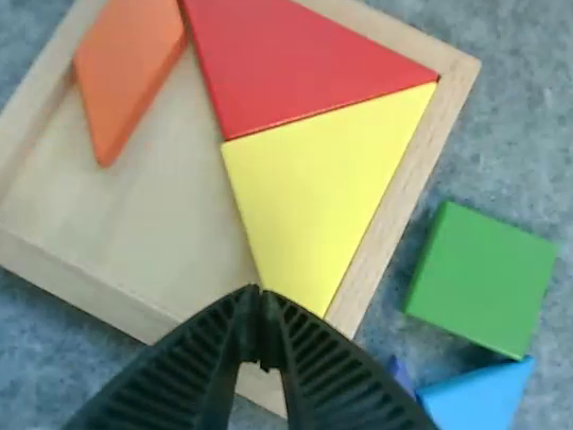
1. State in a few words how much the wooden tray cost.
Can't tell from the photo.
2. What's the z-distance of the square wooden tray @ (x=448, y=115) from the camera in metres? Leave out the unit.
0.145
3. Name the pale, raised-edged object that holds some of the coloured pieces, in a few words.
A wooden puzzle tray.
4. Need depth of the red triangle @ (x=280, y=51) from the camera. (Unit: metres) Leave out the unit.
0.146
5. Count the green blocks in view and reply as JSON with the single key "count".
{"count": 1}
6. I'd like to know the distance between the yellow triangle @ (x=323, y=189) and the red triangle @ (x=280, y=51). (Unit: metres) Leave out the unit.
0.045
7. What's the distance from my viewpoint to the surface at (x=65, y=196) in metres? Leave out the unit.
0.145
